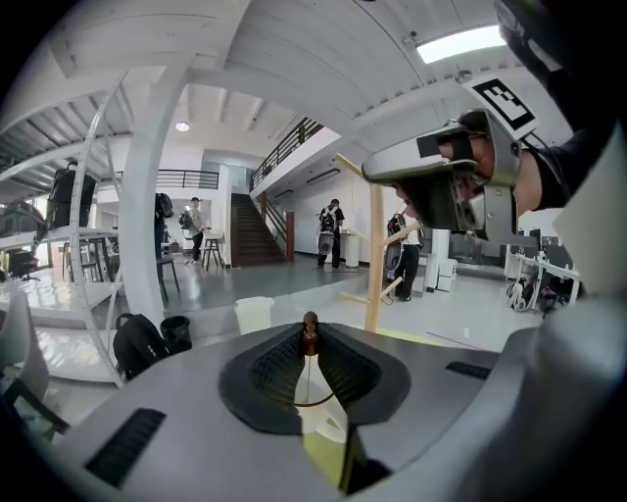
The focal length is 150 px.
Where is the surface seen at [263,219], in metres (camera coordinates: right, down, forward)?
(-1.653, -1.129, 4.865)

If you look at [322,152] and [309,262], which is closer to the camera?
[322,152]

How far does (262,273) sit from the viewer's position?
2.54m

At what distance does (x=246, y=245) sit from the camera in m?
3.56

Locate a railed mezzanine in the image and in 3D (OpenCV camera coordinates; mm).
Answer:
(191,179), at (-4870, -2940, 4678)

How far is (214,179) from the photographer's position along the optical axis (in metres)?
5.41

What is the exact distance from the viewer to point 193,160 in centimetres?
457.1

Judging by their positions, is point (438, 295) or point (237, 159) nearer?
point (438, 295)

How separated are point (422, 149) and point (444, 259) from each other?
353.6 centimetres

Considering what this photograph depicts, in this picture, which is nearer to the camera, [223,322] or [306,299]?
[223,322]

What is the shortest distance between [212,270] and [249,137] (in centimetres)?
657.0

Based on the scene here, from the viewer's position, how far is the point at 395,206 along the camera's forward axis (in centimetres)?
269.0

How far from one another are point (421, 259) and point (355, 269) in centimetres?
128.7

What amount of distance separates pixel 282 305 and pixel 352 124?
279.0 cm

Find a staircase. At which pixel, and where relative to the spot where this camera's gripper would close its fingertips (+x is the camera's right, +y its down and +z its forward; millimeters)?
[253, 233], offset (-1674, -575, 3952)

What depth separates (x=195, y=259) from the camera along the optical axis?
3.13m

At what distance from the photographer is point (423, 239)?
2.22m

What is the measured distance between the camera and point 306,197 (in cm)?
489.9

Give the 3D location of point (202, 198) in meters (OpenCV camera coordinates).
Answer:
(-4.406, -2.167, 4.991)
